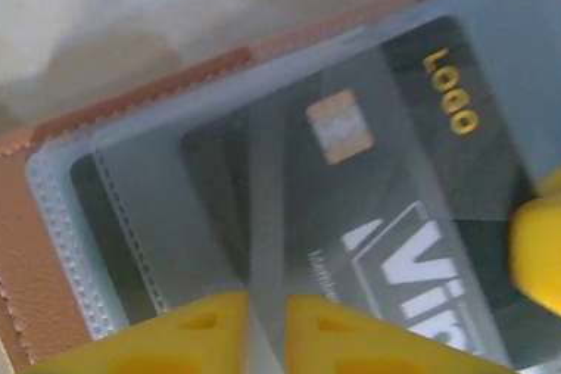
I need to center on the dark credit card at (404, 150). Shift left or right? Right
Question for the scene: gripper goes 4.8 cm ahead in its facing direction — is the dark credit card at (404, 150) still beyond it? Nope
